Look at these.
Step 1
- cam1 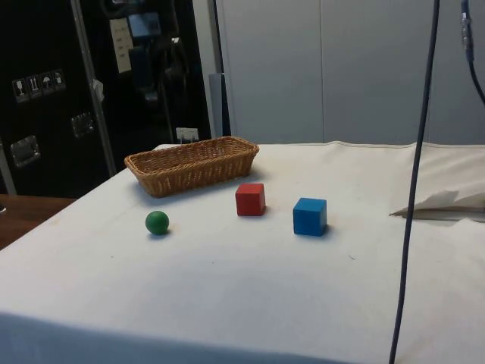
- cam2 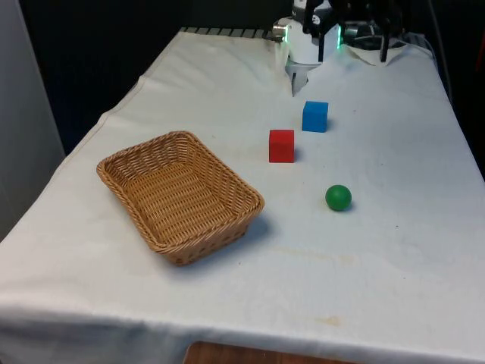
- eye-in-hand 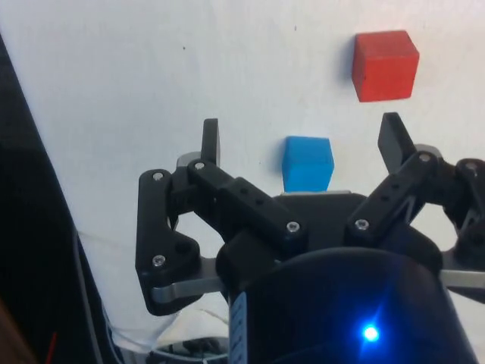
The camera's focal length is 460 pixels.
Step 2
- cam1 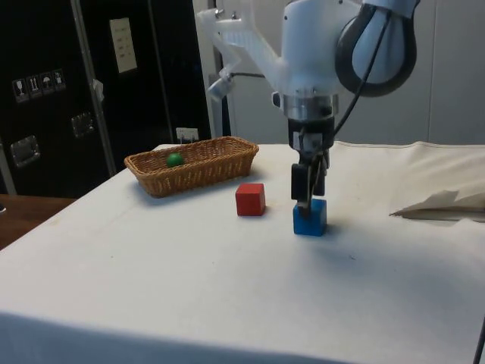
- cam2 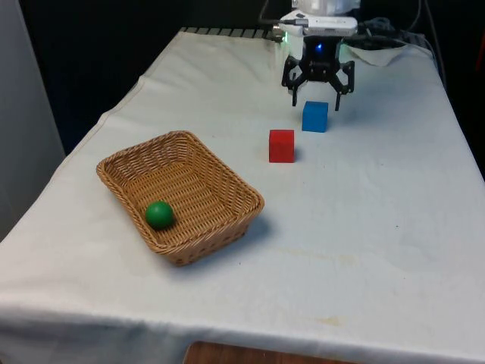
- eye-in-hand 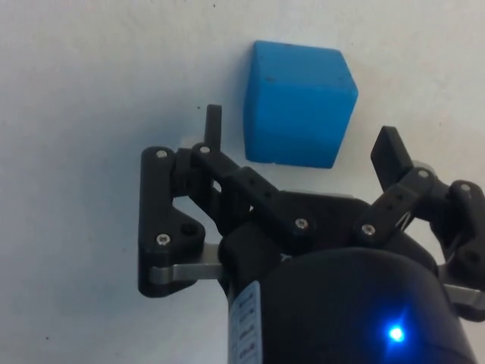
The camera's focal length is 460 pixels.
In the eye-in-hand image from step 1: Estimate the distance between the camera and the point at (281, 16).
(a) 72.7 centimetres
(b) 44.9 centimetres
b
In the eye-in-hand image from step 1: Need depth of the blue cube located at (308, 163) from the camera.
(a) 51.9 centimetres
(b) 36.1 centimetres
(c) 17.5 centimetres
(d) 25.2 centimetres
a
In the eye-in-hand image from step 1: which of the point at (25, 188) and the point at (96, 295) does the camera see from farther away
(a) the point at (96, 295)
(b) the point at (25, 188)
b
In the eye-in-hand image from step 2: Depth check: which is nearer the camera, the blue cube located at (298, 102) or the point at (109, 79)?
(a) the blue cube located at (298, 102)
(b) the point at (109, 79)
a
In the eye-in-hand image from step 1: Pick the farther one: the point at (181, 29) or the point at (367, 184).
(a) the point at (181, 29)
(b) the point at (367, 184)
b
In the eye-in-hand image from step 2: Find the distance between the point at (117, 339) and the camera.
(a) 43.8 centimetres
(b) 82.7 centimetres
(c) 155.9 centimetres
a
